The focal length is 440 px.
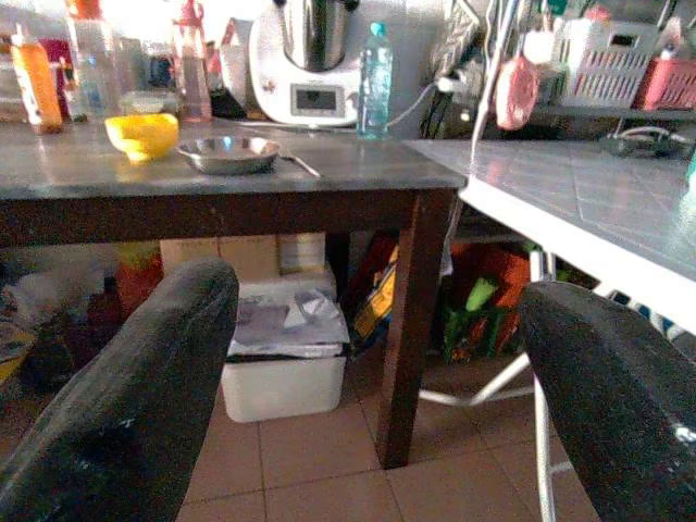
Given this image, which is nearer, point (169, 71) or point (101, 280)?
point (169, 71)

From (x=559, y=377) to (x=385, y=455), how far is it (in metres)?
1.042

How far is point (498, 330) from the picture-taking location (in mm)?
1328

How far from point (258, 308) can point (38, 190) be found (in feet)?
2.193

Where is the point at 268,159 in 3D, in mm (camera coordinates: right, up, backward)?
(-124, 152, -669)

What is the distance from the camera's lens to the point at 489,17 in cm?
106.8

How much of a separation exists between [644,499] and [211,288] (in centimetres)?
8.0

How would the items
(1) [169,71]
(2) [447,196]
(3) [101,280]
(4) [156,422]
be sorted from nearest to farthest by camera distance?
(4) [156,422]
(2) [447,196]
(1) [169,71]
(3) [101,280]

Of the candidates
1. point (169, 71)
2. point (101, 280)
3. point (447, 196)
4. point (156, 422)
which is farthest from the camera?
point (101, 280)

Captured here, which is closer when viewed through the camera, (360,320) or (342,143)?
(342,143)

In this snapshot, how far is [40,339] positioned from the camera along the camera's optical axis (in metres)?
1.149

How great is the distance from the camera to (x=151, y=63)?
111.5cm

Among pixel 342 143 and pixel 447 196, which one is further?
pixel 342 143

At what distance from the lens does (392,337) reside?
35.65 inches

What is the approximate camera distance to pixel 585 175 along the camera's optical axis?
2.571 ft

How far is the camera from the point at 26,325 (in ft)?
3.692

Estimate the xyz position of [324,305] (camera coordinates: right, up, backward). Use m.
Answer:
(-0.067, -0.119, -1.162)

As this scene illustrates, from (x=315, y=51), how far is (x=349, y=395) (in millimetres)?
923

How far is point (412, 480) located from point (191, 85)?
42.41 inches

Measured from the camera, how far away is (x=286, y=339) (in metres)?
1.079

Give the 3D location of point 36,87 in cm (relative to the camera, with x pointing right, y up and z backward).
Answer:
(-58.4, 32.1, -81.9)

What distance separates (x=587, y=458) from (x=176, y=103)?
1058mm

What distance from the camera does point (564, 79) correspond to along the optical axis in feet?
3.531
